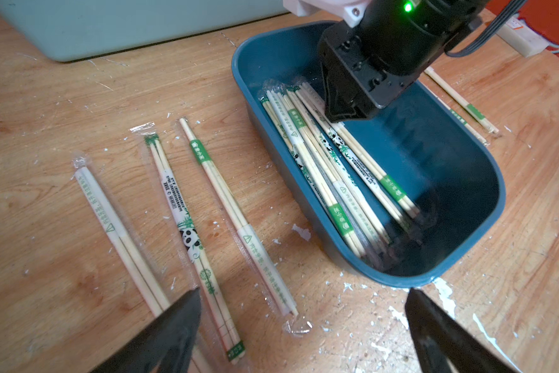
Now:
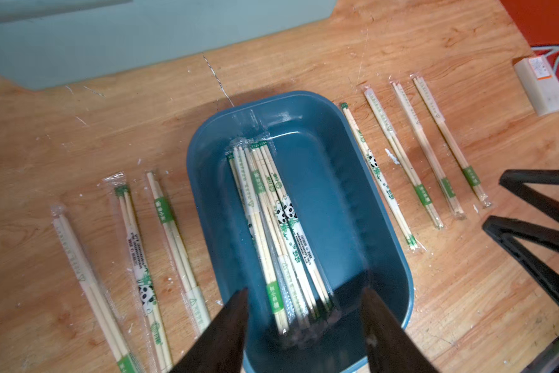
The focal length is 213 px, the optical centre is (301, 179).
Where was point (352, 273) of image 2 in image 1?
[415, 192]
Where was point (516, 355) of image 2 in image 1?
out of view
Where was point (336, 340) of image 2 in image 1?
[427, 251]
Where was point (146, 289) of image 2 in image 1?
[190, 232]
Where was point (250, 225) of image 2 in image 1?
[297, 155]
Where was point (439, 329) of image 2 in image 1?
[525, 241]
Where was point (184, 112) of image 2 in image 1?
[209, 73]
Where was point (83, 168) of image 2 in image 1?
[108, 124]
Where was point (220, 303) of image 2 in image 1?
[278, 241]
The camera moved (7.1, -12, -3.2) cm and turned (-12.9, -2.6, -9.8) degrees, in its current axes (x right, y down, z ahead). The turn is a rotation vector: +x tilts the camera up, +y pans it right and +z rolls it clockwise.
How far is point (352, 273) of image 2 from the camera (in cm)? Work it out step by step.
Same point in image 1: (415, 192)
Lens distortion: small, but non-square pixels can throw off triangulation
Depth ~ 25.4 cm
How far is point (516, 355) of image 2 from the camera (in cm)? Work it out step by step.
Same point in image 1: out of view, so can't triangulate
Depth ~ 26.8 cm
